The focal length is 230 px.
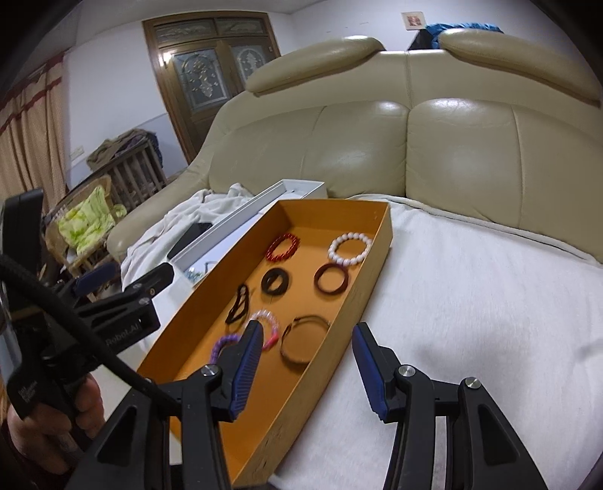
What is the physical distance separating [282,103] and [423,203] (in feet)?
1.956

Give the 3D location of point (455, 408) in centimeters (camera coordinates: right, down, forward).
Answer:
(5.6, 5.4, 6.1)

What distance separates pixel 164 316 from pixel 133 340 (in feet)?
1.041

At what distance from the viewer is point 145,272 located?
480 mm

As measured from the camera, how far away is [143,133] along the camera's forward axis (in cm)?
143.2

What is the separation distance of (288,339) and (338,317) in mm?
86

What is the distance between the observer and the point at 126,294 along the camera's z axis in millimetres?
118

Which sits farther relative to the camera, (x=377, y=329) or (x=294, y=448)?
(x=377, y=329)

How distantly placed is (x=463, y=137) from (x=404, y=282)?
32.4 cm

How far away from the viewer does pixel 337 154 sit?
0.490 metres

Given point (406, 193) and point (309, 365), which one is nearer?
point (309, 365)

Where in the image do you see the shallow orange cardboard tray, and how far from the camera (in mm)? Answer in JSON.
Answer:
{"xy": [377, 241], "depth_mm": 262}

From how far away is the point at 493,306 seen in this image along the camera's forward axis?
201 millimetres

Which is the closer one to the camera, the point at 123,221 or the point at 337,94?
the point at 337,94

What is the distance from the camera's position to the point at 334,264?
1.050ft

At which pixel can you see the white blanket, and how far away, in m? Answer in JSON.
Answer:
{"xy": [471, 283], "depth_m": 0.238}

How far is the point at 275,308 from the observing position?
30.0 centimetres

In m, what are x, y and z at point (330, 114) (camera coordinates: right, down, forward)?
(0.067, -0.403, 0.519)

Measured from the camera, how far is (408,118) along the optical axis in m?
0.417

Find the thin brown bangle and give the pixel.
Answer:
[303, 339]
